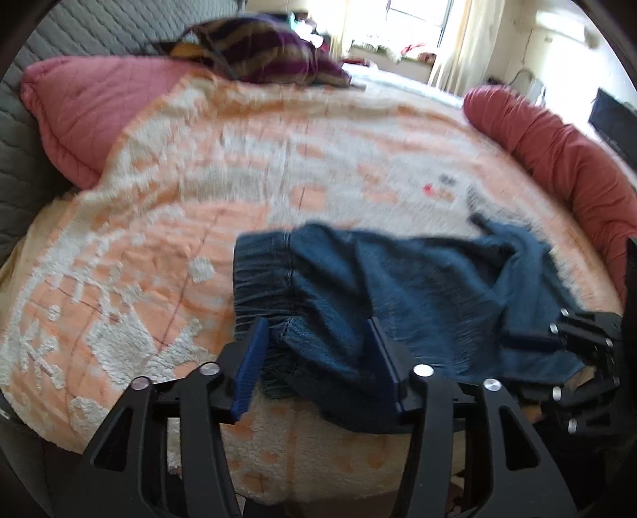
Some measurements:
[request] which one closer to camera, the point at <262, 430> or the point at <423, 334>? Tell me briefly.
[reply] Should be the point at <262, 430>.
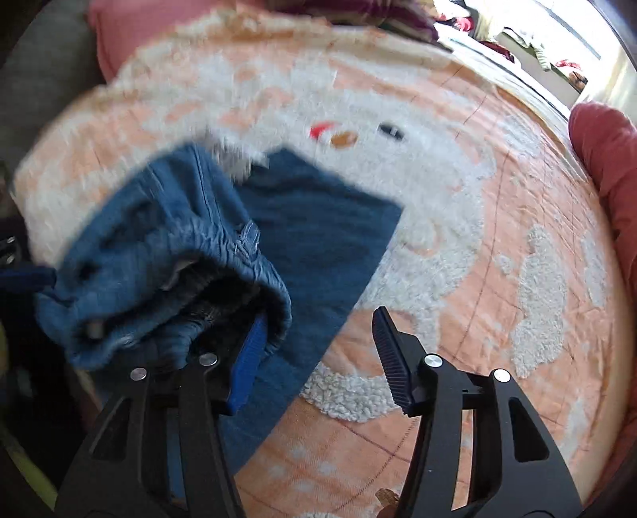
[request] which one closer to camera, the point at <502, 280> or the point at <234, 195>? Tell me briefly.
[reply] Should be the point at <234, 195>.
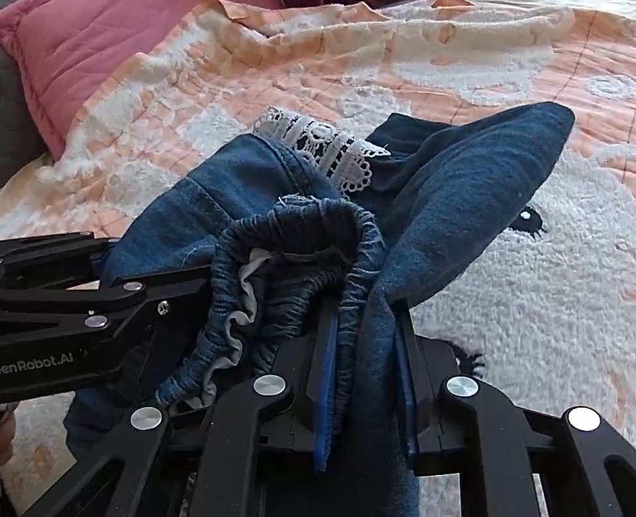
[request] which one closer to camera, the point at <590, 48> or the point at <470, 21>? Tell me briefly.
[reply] Should be the point at <590, 48>.
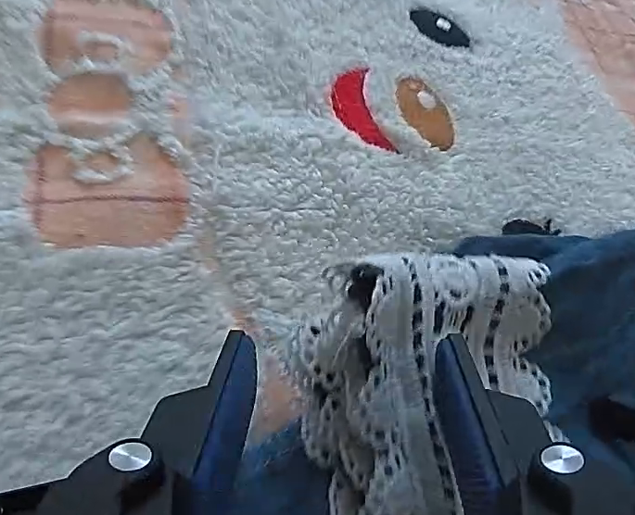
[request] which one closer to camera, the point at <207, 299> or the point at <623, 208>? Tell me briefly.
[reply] Should be the point at <207, 299>.
